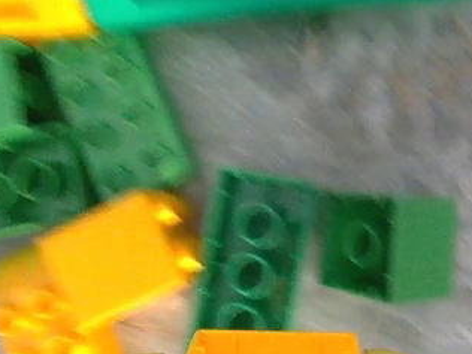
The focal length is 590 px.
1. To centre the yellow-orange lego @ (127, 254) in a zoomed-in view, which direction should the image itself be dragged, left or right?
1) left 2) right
2)
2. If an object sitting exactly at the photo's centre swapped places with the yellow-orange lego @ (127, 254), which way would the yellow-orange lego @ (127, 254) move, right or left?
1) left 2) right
2)
